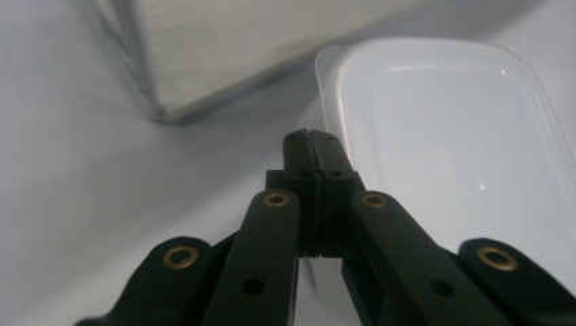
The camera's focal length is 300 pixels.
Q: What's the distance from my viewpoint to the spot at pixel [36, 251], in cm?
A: Around 11.1 cm.
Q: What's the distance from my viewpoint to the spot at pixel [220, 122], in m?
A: I'd estimate 0.148 m.
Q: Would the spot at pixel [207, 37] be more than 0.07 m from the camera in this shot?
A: Yes
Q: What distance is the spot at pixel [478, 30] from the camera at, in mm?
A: Roughly 234 mm.
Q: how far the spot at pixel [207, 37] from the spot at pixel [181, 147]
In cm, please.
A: That's roughly 5.5 cm.
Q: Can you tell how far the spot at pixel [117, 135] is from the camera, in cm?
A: Close to 13.1 cm.
